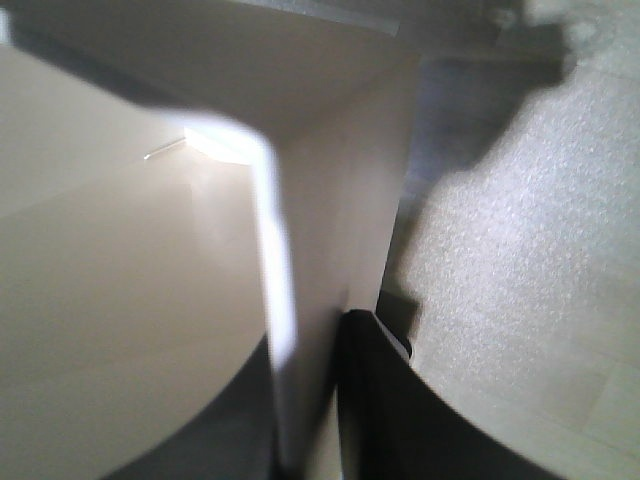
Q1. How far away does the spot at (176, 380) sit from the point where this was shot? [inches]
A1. 10.5 inches

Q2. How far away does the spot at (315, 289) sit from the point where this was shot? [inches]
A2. 3.7 inches

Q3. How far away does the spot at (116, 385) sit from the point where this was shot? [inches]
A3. 10.1 inches

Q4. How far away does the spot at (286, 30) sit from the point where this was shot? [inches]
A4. 6.6 inches

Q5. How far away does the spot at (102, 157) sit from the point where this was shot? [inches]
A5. 16.7 inches

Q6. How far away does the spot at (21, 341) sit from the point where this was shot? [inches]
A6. 10.8 inches

